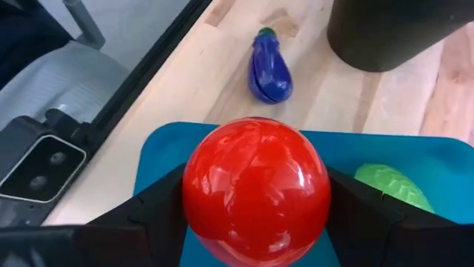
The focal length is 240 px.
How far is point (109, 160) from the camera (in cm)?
19.3
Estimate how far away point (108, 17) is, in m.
1.295
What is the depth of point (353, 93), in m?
0.216
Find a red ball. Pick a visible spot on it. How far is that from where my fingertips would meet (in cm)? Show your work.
Where the fingertips would meet: pixel (258, 174), depth ~ 10.9 cm
Red ball: pixel (257, 189), depth ~ 7.4 cm
Ahead = object depth - fingertip depth = 7.4 - 10.9 = -3.5 cm
Right of the fingertips ~ -0.4 cm
Down from the fingertips ~ -0.1 cm
Total distance = sqrt(ahead**2 + right**2 + down**2) = sqrt((-3.5)**2 + (-0.4)**2 + (-0.1)**2) = 3.5 cm
